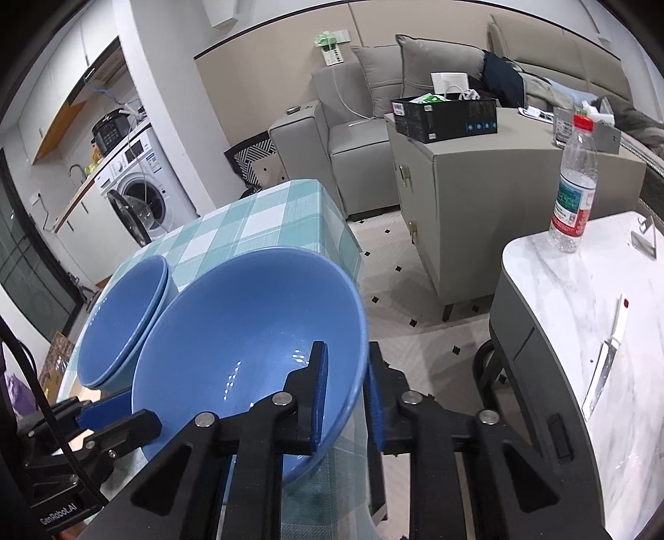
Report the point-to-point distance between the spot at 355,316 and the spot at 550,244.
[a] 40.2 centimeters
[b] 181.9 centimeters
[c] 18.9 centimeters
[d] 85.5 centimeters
[a] 40.2 centimeters
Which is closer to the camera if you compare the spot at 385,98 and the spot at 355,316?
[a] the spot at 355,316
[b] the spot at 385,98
[a] the spot at 355,316
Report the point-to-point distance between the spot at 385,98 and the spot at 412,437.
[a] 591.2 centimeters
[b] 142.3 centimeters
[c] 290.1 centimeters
[b] 142.3 centimeters
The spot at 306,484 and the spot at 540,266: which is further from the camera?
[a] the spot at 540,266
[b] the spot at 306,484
[a] the spot at 540,266
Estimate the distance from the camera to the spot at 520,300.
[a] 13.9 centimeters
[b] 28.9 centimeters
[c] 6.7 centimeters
[b] 28.9 centimeters
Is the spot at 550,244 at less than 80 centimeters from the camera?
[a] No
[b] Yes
[b] Yes
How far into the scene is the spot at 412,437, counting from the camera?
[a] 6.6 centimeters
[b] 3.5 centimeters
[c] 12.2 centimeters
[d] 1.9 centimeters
[a] 6.6 centimeters
